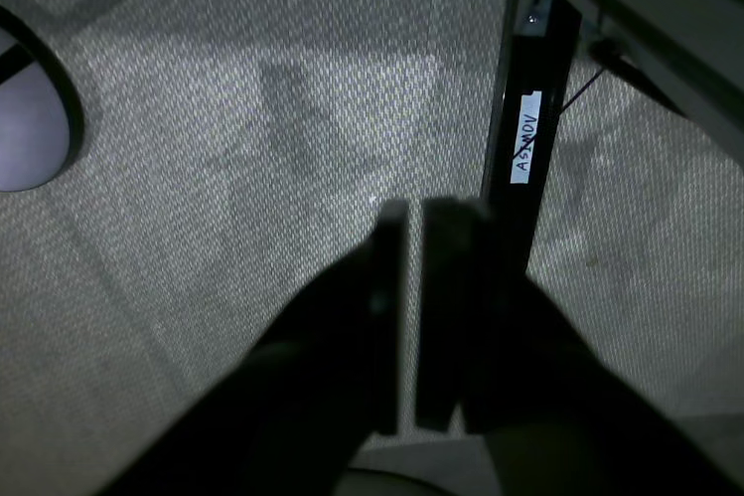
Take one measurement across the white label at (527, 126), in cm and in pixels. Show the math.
Actual size: about 9.3 cm
Edges: (519, 183), (532, 93)
Size in the image = sqrt((532 - 519)^2 + (183 - 93)^2) = 91 px
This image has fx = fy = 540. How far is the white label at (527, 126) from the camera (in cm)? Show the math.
Depth = focal length * actual size / size in the image = 540 * 9.3 / 91 = 55.2 cm
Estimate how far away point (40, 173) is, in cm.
57.5
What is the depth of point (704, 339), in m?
0.733
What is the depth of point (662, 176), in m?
0.594
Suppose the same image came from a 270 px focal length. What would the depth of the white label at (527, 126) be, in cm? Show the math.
Depth = focal length * actual size / size in the image = 270 * 9.3 / 91 = 27.6 cm
